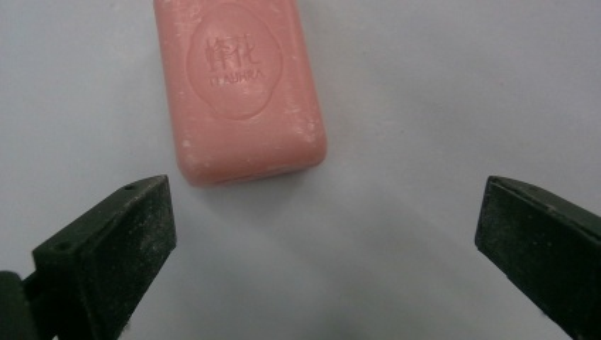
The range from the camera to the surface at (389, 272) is 12 cm.
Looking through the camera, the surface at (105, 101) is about 13 cm away.
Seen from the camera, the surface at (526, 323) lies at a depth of 12 cm.
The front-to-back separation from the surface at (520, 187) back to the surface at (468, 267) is 5 cm.
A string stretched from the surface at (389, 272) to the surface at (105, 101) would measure 14 cm.
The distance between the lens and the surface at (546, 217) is 7 cm.
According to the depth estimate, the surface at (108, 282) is 6 cm from the camera.
